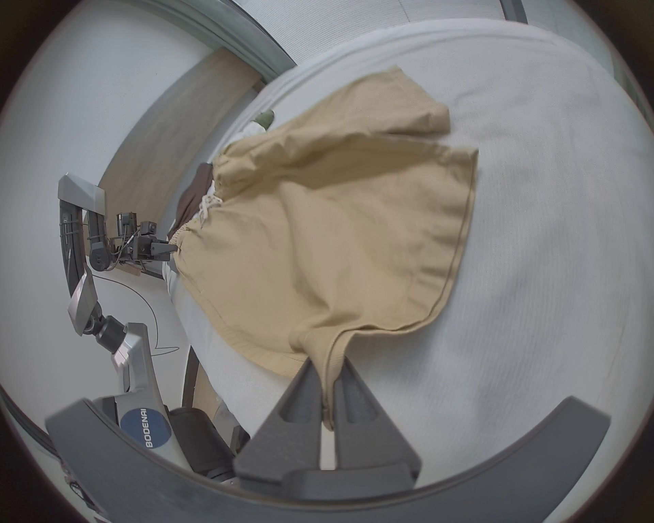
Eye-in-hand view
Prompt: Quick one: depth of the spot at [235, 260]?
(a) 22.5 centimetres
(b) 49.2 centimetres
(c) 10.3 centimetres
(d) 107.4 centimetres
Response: a

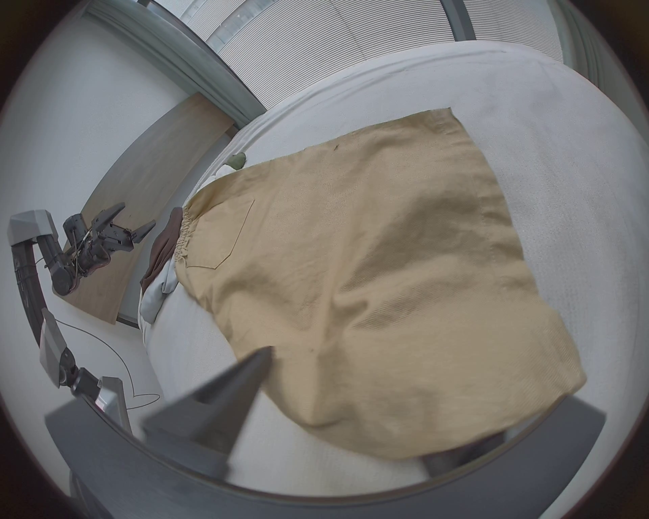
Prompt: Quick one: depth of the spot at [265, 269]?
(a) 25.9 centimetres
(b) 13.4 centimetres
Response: b

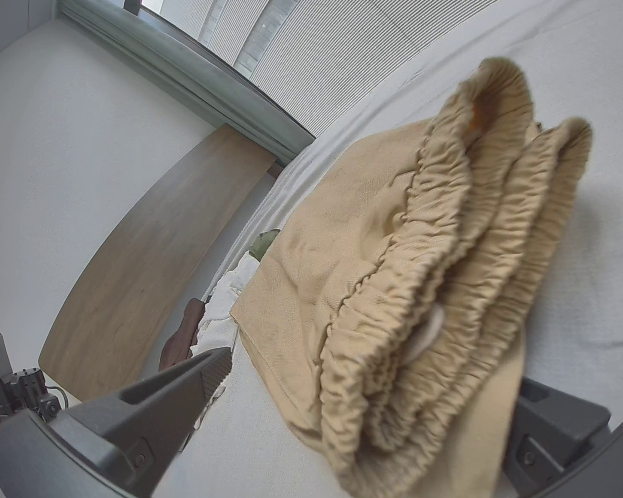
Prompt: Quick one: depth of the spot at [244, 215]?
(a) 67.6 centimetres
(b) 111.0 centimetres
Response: b

